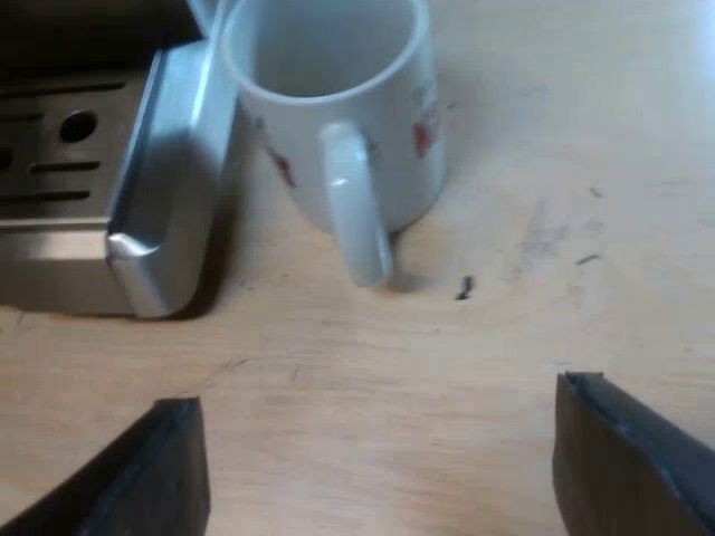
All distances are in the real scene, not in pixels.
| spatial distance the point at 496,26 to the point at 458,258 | 15.4 centimeters |
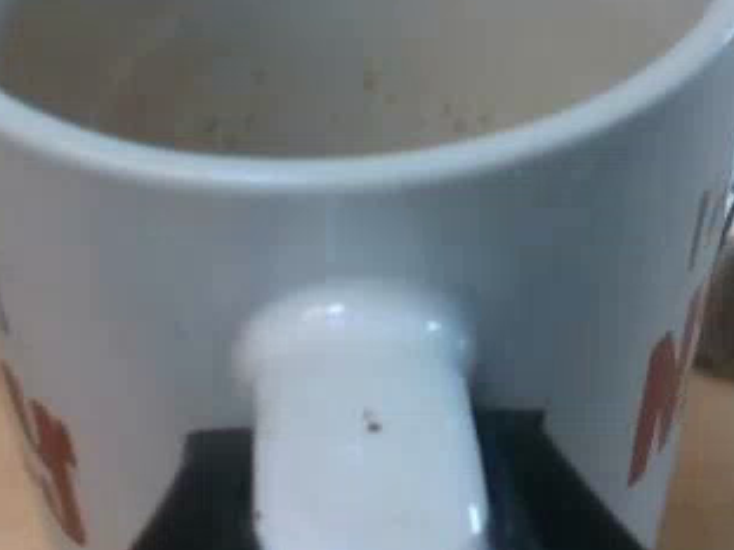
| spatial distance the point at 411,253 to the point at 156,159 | 2.0 centimeters |
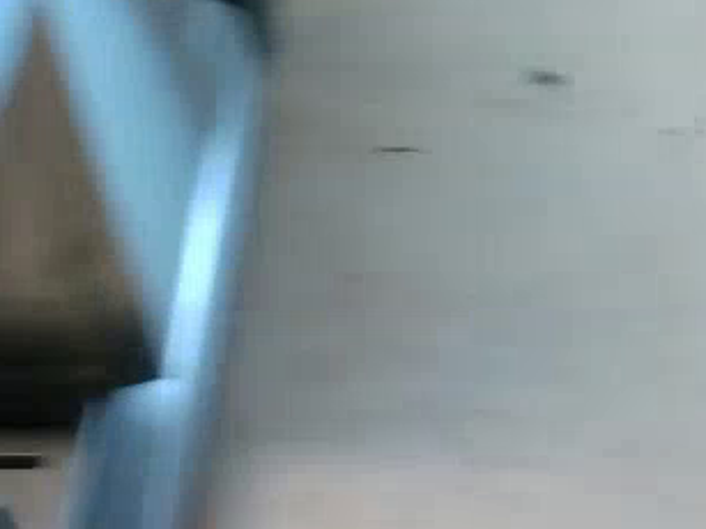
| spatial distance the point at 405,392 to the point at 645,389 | 9.0 centimeters |
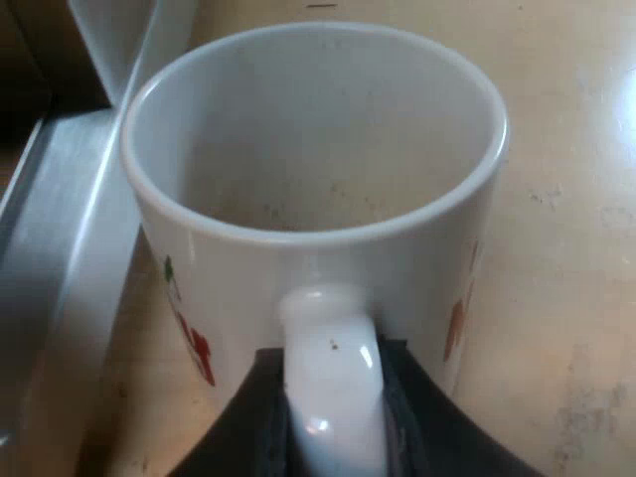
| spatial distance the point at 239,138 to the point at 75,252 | 6.0 centimeters |
